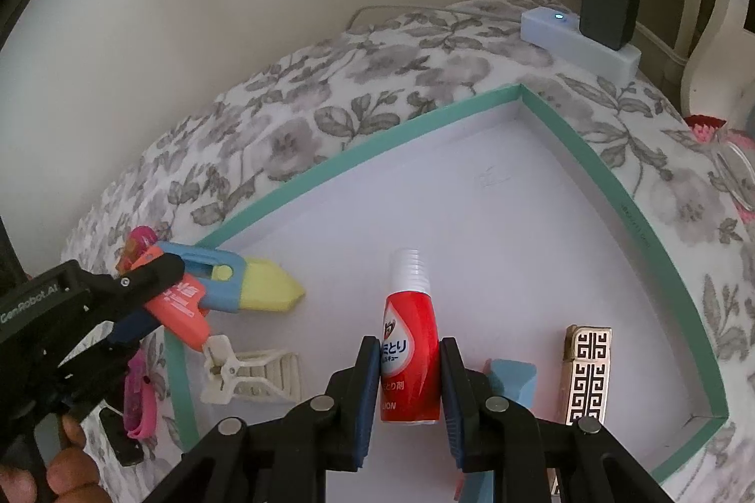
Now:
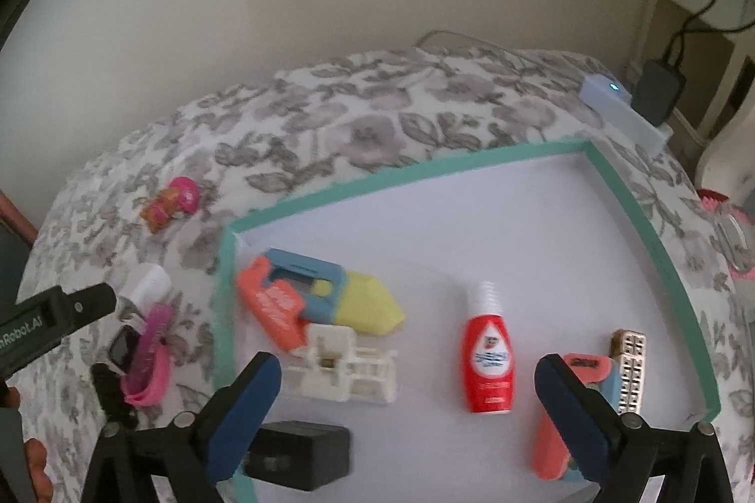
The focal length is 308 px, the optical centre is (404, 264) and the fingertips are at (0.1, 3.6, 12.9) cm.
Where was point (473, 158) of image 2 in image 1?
[388, 136]
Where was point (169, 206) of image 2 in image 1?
[131, 255]
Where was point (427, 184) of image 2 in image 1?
[341, 179]
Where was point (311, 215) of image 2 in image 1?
[235, 238]
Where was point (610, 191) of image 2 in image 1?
[560, 142]
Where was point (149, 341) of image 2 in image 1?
[132, 382]
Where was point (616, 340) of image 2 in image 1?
[569, 340]
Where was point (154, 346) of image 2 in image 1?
[138, 385]
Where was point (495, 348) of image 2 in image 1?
[392, 337]
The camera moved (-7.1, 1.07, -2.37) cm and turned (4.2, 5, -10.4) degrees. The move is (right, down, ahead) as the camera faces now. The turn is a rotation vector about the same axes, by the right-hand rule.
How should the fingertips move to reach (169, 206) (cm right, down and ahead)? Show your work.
Match in image 1: (131, 255)
Lens distortion: too large to triangulate
Depth by eye ~ 22.6 cm
Right of the camera ~ -22.4 cm
Down from the camera ~ -5.6 cm
Offset = (right, down, depth) - fingertips = (-22.4, -5.6, 22.6) - (0.1, 3.6, 12.9) = (-22.5, -9.2, 9.7) cm
Would the fingertips close on that exact spot? no
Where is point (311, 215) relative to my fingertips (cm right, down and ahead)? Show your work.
Match in image 1: (235, 238)
Lens distortion: too large to triangulate
Depth by eye ~ 21.2 cm
Right of the camera ~ -6.7 cm
Down from the camera ~ -3.6 cm
Offset = (right, down, depth) - fingertips = (-6.7, -3.6, 21.2) - (0.1, 3.6, 12.9) = (-6.8, -7.2, 8.3) cm
Would the fingertips close on that exact spot? no
